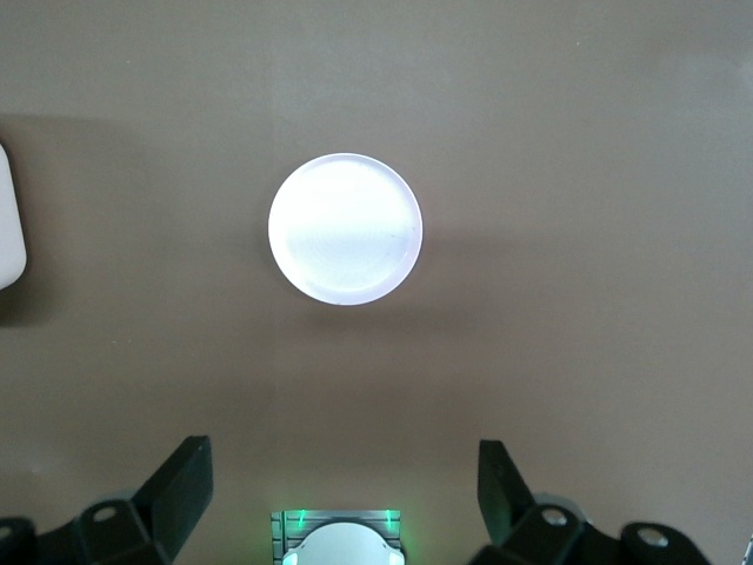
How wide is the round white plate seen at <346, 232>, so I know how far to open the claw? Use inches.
7.3
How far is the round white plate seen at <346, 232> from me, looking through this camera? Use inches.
22.3
